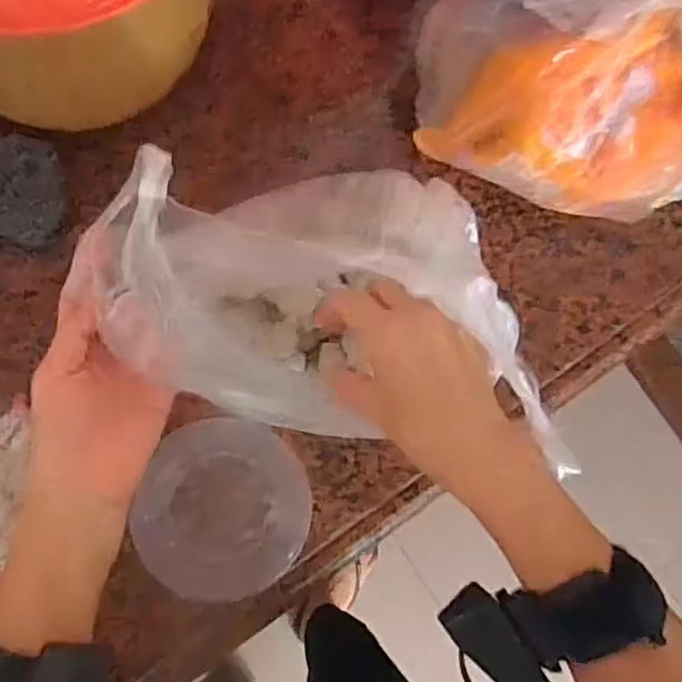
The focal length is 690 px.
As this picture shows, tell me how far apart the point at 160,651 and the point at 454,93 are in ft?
1.49

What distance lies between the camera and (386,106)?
56.6 centimetres

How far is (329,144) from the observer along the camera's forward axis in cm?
56.3

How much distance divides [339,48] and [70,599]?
0.46 m

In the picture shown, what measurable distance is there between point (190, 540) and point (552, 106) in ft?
1.28

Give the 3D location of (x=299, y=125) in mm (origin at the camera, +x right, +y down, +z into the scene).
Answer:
(-35, -173, 563)

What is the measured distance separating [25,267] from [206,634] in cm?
30.0

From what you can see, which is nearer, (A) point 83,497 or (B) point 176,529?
(A) point 83,497

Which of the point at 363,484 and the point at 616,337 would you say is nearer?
the point at 363,484

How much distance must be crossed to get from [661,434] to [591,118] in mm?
1017

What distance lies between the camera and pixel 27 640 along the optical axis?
321mm

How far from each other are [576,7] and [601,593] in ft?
1.15

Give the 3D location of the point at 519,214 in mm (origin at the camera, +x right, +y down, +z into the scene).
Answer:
(144, -102, 573)

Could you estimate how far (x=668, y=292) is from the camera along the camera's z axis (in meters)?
0.58

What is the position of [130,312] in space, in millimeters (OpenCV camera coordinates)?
(-119, -15, 380)

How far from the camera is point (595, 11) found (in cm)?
44.2

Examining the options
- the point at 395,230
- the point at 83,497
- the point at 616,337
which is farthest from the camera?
the point at 616,337

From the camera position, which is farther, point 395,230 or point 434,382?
point 395,230

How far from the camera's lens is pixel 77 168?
1.665ft

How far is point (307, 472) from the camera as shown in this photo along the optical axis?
0.50 metres

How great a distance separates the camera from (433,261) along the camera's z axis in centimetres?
48.1

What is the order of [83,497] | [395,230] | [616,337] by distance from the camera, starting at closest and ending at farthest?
[83,497] → [395,230] → [616,337]

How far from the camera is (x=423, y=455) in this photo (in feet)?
1.19
